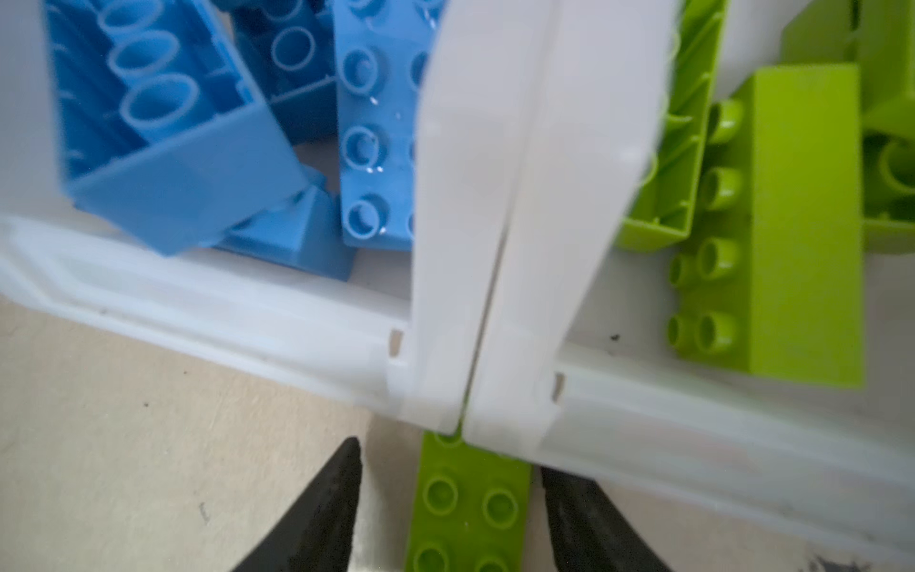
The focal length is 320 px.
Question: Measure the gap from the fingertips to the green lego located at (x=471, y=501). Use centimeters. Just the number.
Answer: 1.0

